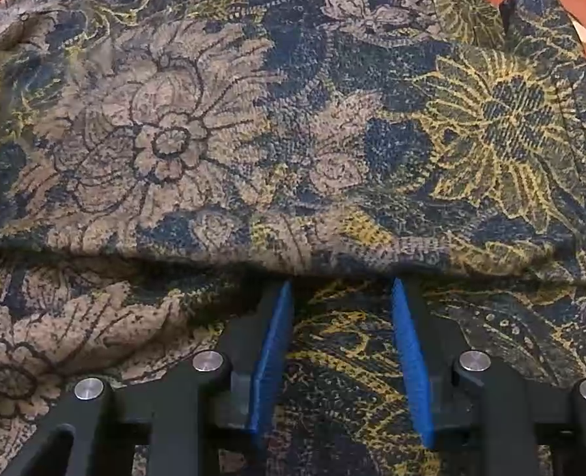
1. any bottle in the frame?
No, there's no bottle in view.
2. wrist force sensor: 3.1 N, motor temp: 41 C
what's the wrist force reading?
The wrist force sensor reads 3.1 N.
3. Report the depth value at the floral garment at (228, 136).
~14.5 cm
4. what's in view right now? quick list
patterned fabric, two gripper fingers
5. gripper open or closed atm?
open
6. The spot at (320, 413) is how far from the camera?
~10.0 cm
